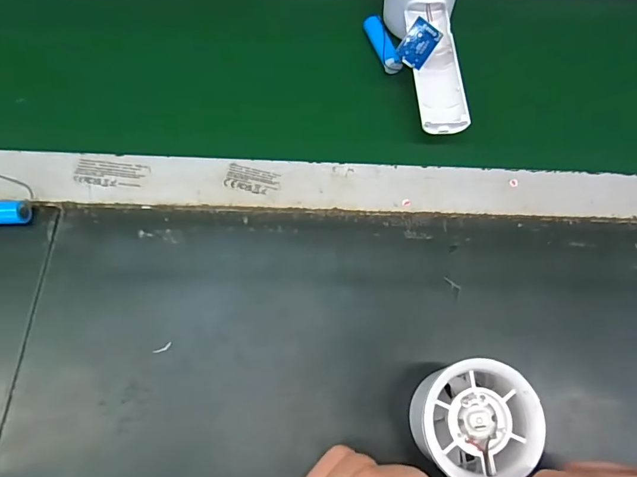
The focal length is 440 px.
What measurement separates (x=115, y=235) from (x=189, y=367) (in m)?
0.099

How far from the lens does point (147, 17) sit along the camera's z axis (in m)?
1.070

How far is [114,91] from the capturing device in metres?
1.051

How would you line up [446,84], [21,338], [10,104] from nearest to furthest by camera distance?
[21,338] < [446,84] < [10,104]

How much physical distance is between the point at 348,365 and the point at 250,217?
115 mm

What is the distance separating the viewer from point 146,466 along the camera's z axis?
25.0 cm

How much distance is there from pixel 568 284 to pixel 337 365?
0.161 m

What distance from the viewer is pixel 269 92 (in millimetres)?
1229

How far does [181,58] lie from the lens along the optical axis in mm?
1132

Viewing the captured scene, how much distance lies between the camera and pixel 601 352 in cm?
25.8

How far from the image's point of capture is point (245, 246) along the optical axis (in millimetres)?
291

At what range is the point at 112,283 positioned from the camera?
0.288 meters

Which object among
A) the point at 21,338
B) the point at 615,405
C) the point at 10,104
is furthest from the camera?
the point at 10,104

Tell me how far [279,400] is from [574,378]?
0.181 m

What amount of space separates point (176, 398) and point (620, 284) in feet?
0.944

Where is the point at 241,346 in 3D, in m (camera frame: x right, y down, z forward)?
(-0.044, 0.066, 0.273)

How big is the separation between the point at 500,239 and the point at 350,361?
0.127m

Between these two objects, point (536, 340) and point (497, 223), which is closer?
point (536, 340)

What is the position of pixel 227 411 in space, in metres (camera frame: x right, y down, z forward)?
(-0.050, 0.100, 0.260)

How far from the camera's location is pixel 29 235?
302mm

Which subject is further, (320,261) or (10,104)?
(10,104)

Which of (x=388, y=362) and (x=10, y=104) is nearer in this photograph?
(x=388, y=362)

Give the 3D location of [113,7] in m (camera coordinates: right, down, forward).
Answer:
(-0.439, -0.505, 1.031)
